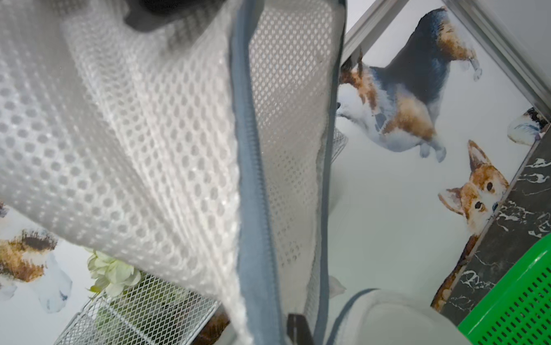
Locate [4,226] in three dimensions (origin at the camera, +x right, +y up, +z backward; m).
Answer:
(-0.366, -0.069, -0.391)

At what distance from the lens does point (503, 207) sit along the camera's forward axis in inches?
20.11

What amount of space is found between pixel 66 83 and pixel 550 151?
734 millimetres

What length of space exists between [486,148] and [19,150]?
2.322 feet

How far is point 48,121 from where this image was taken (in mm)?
89

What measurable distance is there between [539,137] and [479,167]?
161mm

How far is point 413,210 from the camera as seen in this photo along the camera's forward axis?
1.707ft

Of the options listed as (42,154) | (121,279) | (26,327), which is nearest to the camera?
(42,154)

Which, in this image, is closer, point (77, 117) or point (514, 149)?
point (77, 117)

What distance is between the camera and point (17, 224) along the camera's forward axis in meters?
0.39

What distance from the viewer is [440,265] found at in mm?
518

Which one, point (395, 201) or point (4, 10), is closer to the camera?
point (4, 10)

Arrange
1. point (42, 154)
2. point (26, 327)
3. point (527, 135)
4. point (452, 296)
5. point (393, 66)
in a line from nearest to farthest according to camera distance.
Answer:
point (42, 154)
point (26, 327)
point (452, 296)
point (393, 66)
point (527, 135)

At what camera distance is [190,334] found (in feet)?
0.99

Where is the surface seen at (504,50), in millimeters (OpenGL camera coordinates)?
(483, 241, -559)

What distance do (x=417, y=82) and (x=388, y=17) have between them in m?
0.13

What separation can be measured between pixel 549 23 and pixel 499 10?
87 mm

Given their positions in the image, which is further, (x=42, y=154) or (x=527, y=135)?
(x=527, y=135)

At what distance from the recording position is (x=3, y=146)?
87 mm

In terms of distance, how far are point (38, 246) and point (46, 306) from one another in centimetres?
7.7

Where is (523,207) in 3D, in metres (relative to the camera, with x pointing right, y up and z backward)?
(0.449, -0.059, -0.477)

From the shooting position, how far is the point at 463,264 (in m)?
0.51

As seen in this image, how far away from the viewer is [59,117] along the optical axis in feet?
0.30
